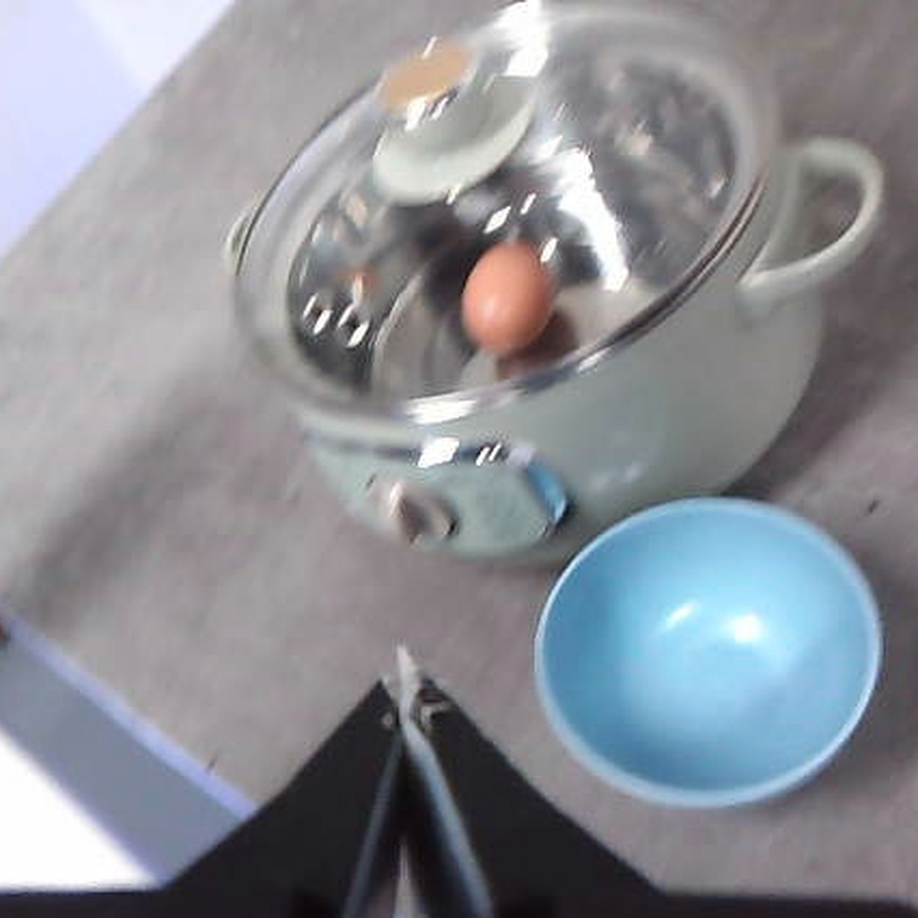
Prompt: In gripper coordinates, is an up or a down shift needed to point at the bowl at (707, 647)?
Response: down

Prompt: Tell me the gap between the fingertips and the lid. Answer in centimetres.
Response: ~38.5 centimeters

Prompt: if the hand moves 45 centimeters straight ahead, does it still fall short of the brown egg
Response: nope

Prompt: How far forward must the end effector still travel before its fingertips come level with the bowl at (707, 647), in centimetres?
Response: ~23.8 centimeters

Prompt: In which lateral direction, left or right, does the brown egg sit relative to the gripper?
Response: right

